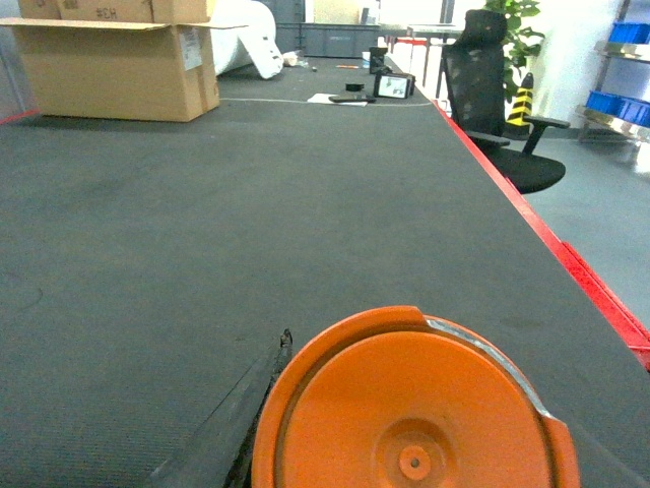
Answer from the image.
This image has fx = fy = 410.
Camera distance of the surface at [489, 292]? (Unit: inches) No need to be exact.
20

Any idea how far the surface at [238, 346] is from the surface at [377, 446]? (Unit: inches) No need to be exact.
14

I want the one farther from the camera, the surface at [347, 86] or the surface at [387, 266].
surface at [347, 86]

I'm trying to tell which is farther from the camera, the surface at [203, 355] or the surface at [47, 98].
surface at [47, 98]

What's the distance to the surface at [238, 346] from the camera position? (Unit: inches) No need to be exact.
16

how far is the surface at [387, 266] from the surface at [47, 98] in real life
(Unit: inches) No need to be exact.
47

